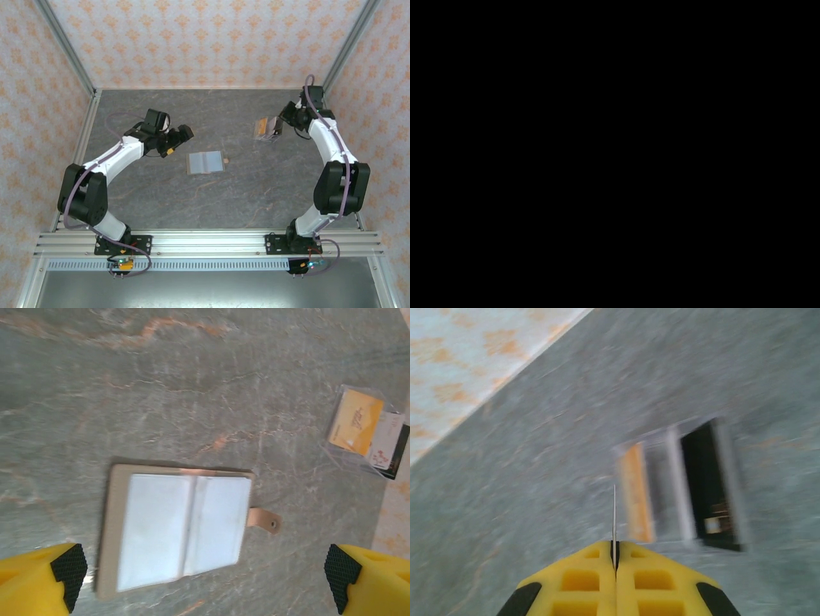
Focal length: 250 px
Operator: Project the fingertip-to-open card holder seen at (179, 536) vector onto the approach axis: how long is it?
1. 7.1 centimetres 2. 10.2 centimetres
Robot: 2. 10.2 centimetres
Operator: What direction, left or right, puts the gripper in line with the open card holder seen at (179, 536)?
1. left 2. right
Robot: 1. left
